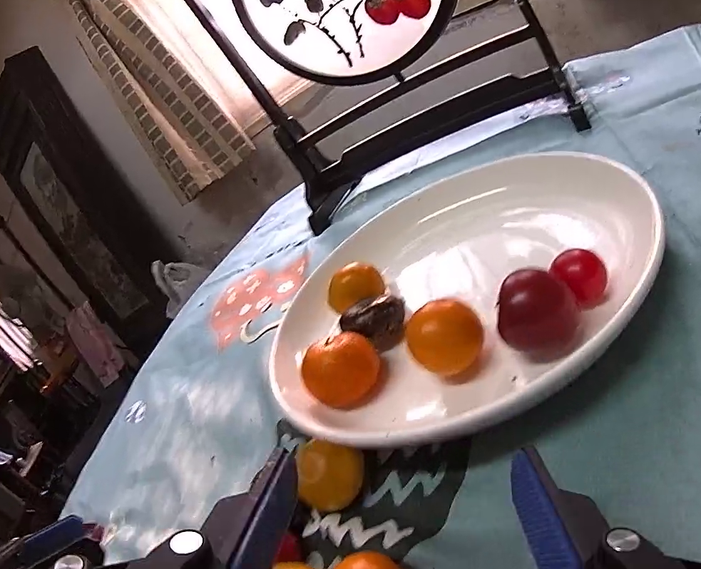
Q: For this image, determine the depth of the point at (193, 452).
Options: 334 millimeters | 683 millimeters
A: 334 millimeters
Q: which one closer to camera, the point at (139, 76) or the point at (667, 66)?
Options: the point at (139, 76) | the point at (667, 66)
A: the point at (667, 66)
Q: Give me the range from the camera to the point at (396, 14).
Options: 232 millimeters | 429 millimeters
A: 429 millimeters
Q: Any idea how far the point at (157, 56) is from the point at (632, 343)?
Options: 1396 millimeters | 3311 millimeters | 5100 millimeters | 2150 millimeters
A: 1396 millimeters
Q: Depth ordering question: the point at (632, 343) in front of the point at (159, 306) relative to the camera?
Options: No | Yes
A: Yes
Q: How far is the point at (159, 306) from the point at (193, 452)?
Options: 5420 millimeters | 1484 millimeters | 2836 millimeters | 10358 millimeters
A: 1484 millimeters
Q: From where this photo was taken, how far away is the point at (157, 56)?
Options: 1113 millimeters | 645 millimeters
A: 1113 millimeters
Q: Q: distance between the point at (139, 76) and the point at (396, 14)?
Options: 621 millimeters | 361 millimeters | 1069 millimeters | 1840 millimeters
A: 1069 millimeters
